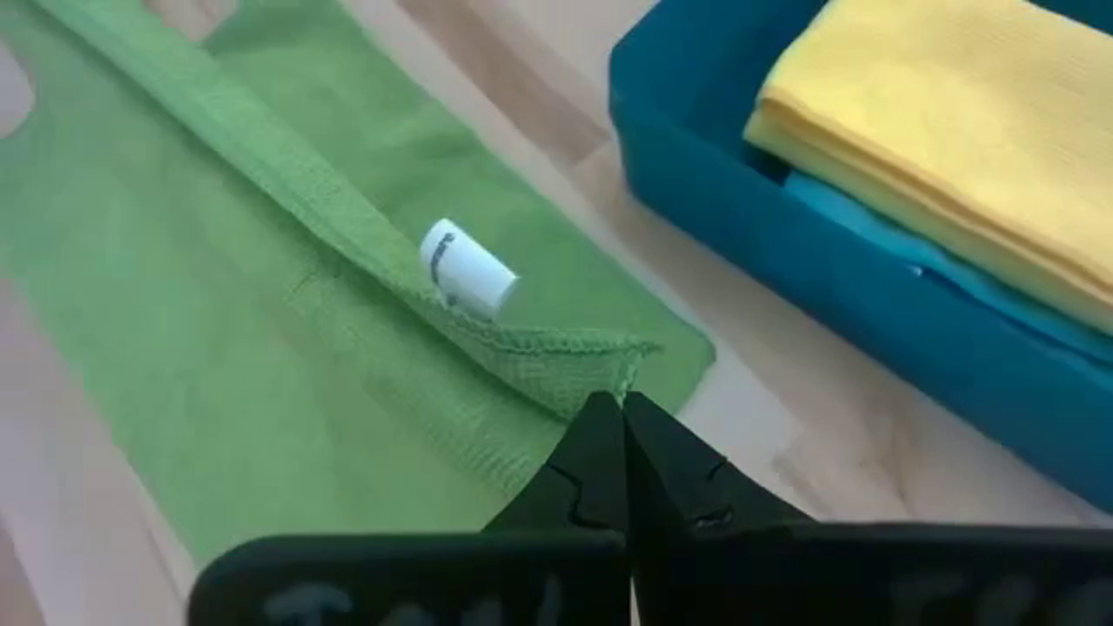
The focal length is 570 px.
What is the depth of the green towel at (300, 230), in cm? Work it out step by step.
Real size ≈ 19.7 cm
Edge pixels: (80, 376), (460, 125)
Size in the image = sqrt((460 - 80)^2 + (376 - 125)^2) = 455 px
Depth = focal length * real size / size in the image = 570 * 19.7 / 455 = 24.7 cm
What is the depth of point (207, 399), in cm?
22.7
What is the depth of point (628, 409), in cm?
9.6
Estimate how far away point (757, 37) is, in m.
0.260
